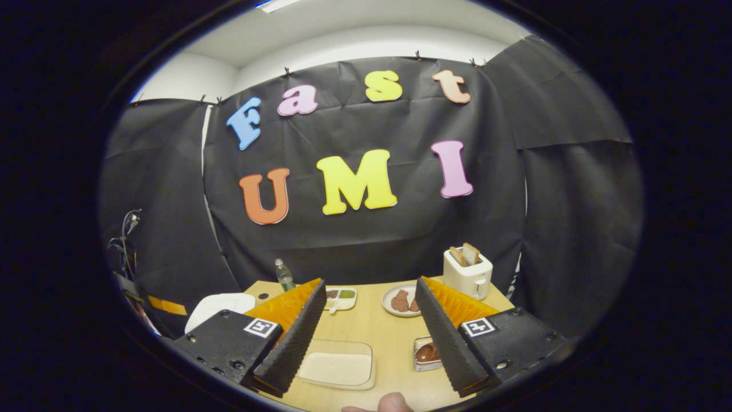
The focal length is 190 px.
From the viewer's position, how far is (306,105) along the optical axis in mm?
790

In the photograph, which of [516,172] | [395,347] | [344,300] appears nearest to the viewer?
[395,347]

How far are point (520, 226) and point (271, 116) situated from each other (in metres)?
1.547

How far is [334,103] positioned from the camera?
0.797 meters

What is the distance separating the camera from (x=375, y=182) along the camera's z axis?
846mm

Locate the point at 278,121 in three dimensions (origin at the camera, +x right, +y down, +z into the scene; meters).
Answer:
(-0.489, -0.544, 0.789)

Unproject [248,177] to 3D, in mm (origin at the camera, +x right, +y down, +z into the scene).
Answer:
(-634, -197, 799)

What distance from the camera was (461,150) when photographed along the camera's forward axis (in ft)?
2.566

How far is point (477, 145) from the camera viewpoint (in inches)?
30.30

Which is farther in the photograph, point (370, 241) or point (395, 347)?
point (370, 241)

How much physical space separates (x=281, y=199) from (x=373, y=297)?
677 millimetres

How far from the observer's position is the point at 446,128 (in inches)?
30.99

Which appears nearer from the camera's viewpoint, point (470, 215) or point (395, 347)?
point (395, 347)

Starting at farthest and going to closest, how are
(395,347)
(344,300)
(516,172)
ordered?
(516,172), (344,300), (395,347)

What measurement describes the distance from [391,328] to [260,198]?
88.2 cm

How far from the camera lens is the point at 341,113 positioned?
2.643 ft

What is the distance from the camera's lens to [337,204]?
2.827 ft

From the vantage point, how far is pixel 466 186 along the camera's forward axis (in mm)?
798

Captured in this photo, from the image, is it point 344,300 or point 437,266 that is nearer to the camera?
point 344,300

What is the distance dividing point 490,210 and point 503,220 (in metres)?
0.107

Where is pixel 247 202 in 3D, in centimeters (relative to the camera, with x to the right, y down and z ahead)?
(-64.4, -4.7, 81.6)

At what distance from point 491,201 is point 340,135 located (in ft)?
2.786

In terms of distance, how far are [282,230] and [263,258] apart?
0.231 m
